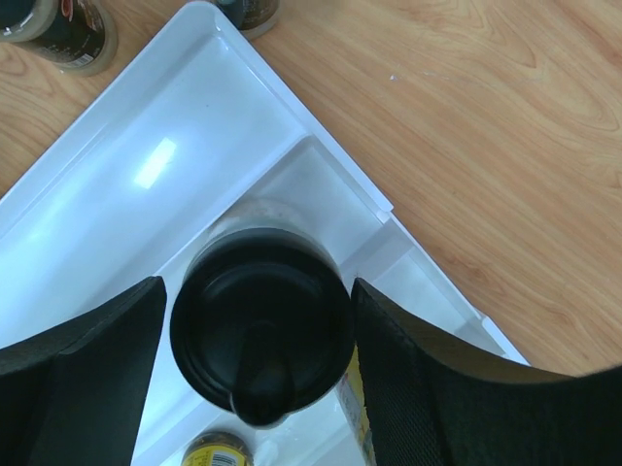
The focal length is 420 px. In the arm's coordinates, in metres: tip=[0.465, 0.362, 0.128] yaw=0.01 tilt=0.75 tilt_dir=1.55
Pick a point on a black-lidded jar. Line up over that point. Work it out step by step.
Black-lidded jar: pixel (261, 327)
Going straight down, the gripper lands at: (254, 285)
Error right in the picture ≈ 0.003 m
Error up in the picture ≈ -0.009 m
Picture right, in the arm's axes = (cos(yaw), sin(yaw)) = (cos(0.01), sin(0.01)) = (1.000, 0.010)
Picture up, in the arm's axes = (-sin(yaw), cos(yaw)) = (-0.010, 1.000)
Move = error right × picture right + error up × picture up = 0.003 × (1.000, 0.010) + (-0.009) × (-0.010, 1.000) = (0.003, -0.009) m
Target = tip + move = (0.465, 0.362) + (0.003, -0.009) = (0.468, 0.353) m
Distance to move = √(0.003² + (-0.009)²) = 0.009 m
Already lined up (within 0.02 m)? 0.009 < 0.02, so yes
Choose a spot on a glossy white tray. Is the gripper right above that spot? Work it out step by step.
Glossy white tray: pixel (196, 138)
Going straight down, the gripper lands at: (254, 285)
Error right in the picture ≈ -0.034 m
Error up in the picture ≈ 0.060 m
Picture right, in the arm's axes = (cos(yaw), sin(yaw)) = (cos(0.01), sin(0.01)) = (1.000, 0.010)
Picture up, in the arm's axes = (-sin(yaw), cos(yaw)) = (-0.010, 1.000)
Move = error right × picture right + error up × picture up = -0.034 × (1.000, 0.010) + 0.060 × (-0.010, 1.000) = (-0.035, 0.060) m
Target = tip + move = (0.465, 0.362) + (-0.035, 0.060) = (0.430, 0.422) m
Distance to move = √((-0.035)² + 0.060²) = 0.069 m
Lined up (within 0.02 m)? 0.069 ≥ 0.02, so no
